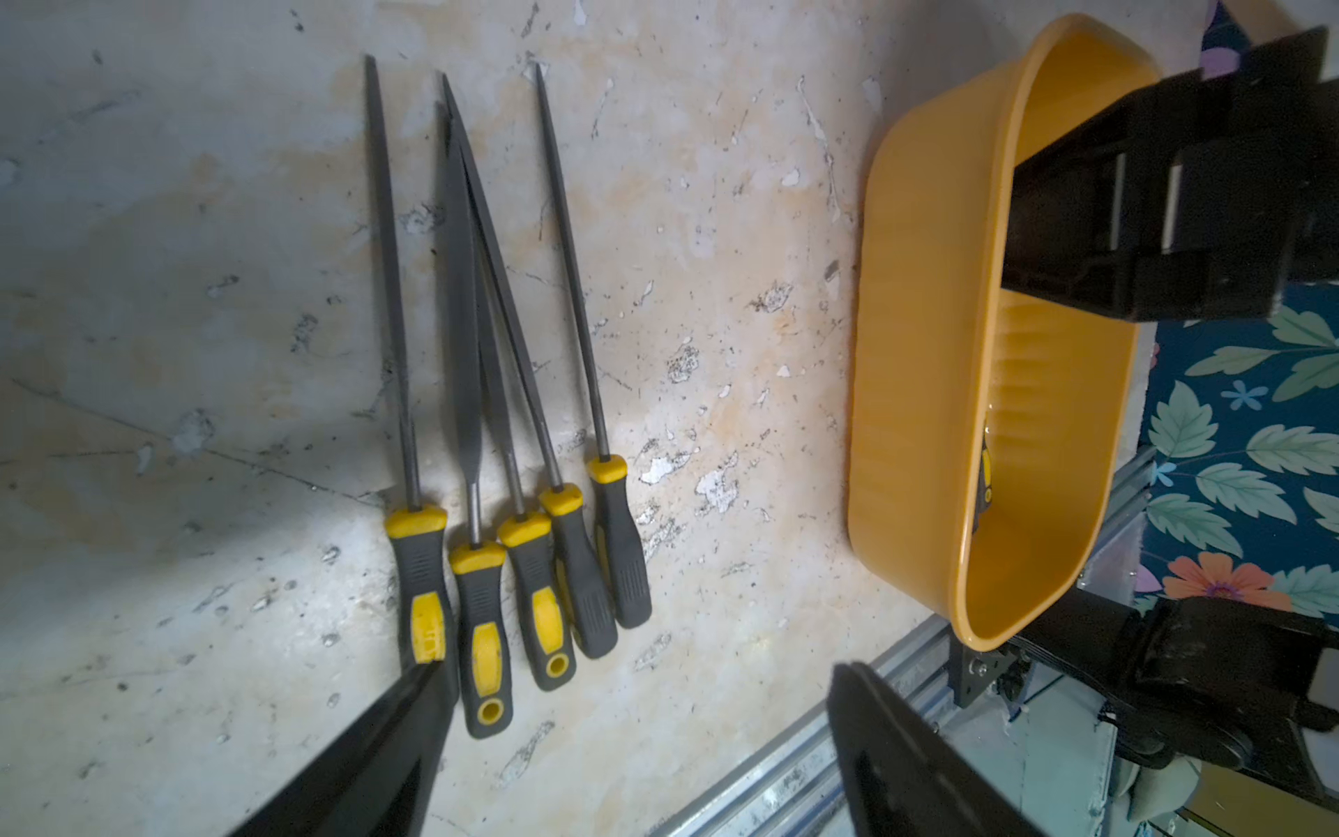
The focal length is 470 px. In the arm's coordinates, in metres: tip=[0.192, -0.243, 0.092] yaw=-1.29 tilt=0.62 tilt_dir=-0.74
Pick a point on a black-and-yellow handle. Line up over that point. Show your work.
Black-and-yellow handle: at (527, 533)
Going straight down, the gripper lands at: (539, 553)
Offset right in the picture ≈ -0.003 m
Offset up in the picture ≈ 0.007 m
Picture right, in the arm's axes = (cos(yaw), sin(yaw)) = (cos(-1.29), sin(-1.29)) = (0.277, -0.961)
Picture up, in the arm's axes = (-sin(yaw), cos(yaw)) = (0.961, 0.277)
Move = offset right · picture right + offset up · picture up = -0.003 · (0.277, -0.961) + 0.007 · (0.961, 0.277) = (0.006, 0.005) m
Goal = tip + move = (0.192, -0.243) + (0.006, 0.005) = (0.198, -0.238) m
Distance to move = √(0.006² + 0.005²) = 0.008 m
Lined up to begin with (within 0.02 m)? 0.008 < 0.02, so yes
